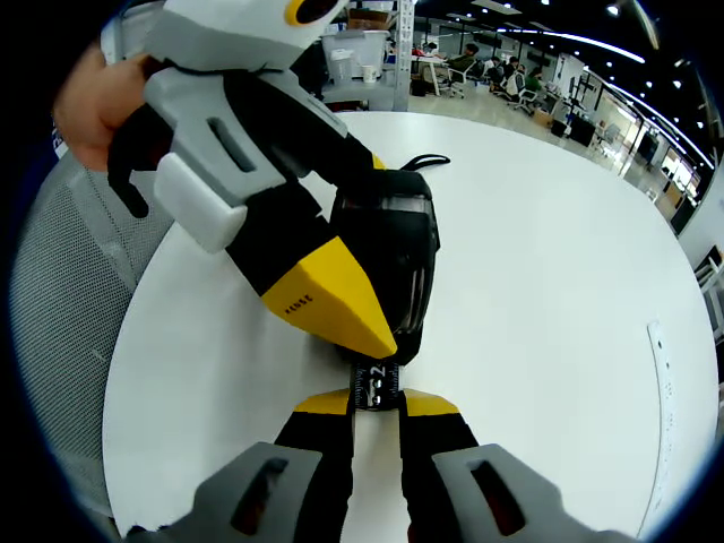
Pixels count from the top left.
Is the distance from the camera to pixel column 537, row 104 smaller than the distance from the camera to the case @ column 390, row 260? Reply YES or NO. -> NO.
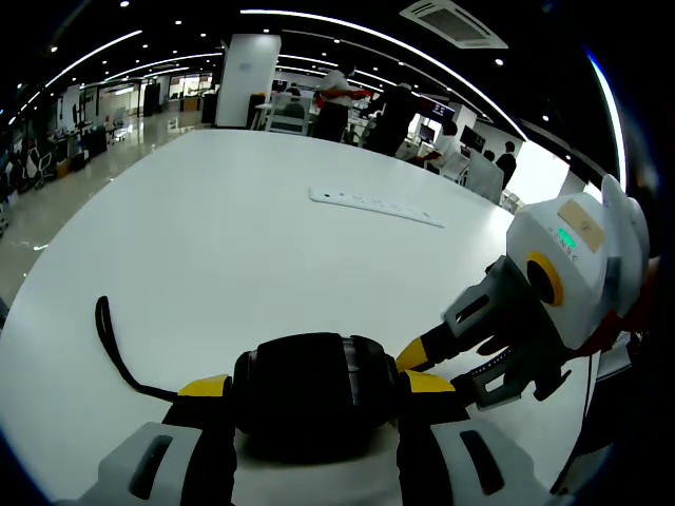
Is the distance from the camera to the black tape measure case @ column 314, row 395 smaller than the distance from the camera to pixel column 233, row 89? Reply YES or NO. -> YES.
